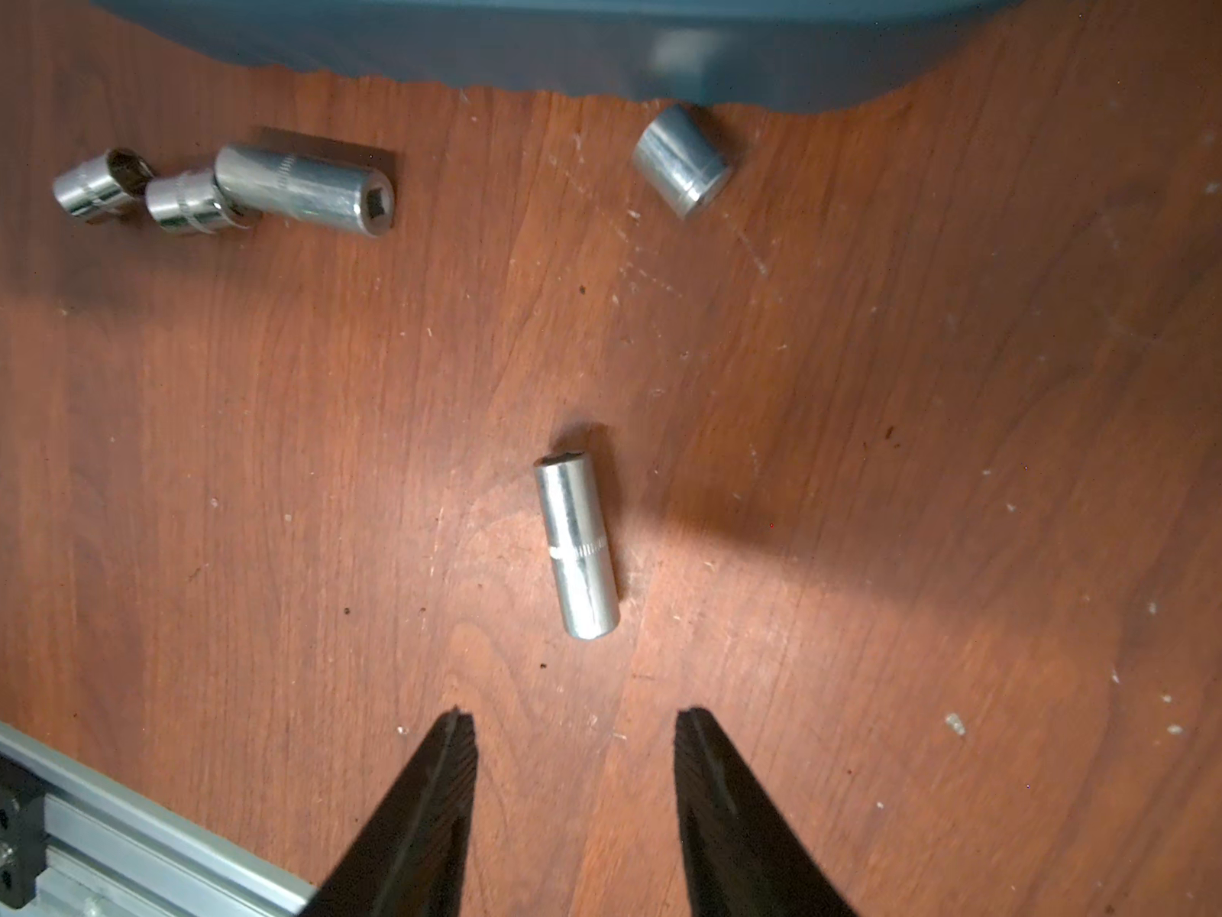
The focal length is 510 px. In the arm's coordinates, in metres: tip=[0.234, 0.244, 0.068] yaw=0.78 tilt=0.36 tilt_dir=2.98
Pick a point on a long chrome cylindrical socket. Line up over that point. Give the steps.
Long chrome cylindrical socket: pixel (564, 472)
Where the gripper would land: (632, 597)
Gap right in the picture ≈ -0.016 m
Gap up in the picture ≈ 0.038 m
Picture right, in the arm's axes = (cos(yaw), sin(yaw)) = (cos(0.78), sin(0.78)) = (0.711, 0.703)
Picture up, in the arm's axes = (-sin(yaw), cos(yaw)) = (-0.703, 0.711)
Move = gap right × picture right + gap up × picture up = -0.016 × (0.711, 0.703) + 0.038 × (-0.703, 0.711) = (-0.038, 0.016) m
Goal = tip + move = (0.234, 0.244) + (-0.038, 0.016) = (0.196, 0.260) m
Length of the move = √((-0.038)² + 0.016²) = 0.041 m
Lined up before the move (within 0.02 m)? 0.041 ≥ 0.02, so no
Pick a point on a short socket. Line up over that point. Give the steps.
Short socket: pixel (101, 189)
Where the gripper would land: (632, 597)
Gap right in the picture ≈ -0.167 m
Gap up in the picture ≈ 0.114 m
Picture right, in the arm's axes = (cos(yaw), sin(yaw)) = (cos(0.78), sin(0.78)) = (0.711, 0.703)
Picture up, in the arm's axes = (-sin(yaw), cos(yaw)) = (-0.703, 0.711)
Move = gap right × picture right + gap up × picture up = -0.167 × (0.711, 0.703) + 0.114 × (-0.703, 0.711) = (-0.199, -0.036) m
Goal = tip + move = (0.234, 0.244) + (-0.199, -0.036) = (0.035, 0.208) m
Length of the move = √((-0.199)² + (-0.036)²) = 0.202 m
Lined up before the move (within 0.02 m)? 0.202 ≥ 0.02, so no
